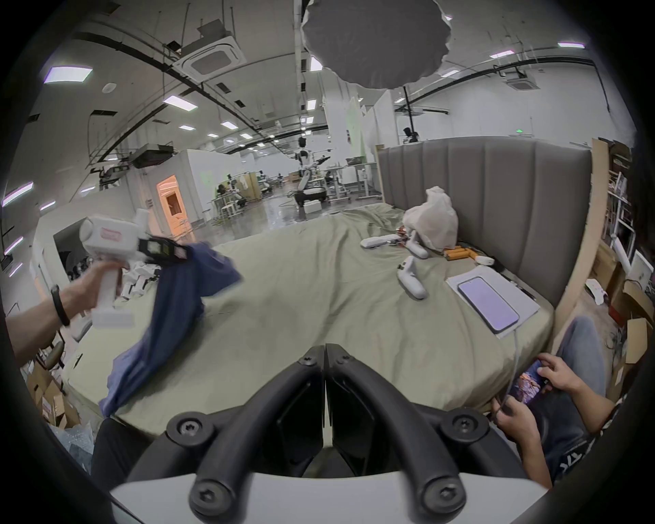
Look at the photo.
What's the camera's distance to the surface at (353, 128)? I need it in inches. That's 139.8in.
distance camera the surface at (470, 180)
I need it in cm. The depth is 45.2cm.
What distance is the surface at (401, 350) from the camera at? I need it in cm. 30.5cm from the camera.
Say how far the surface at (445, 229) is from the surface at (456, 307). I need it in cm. Looks like 26.1cm.
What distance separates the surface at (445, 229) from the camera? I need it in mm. Close to 508mm.
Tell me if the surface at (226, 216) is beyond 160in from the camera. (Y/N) Y.
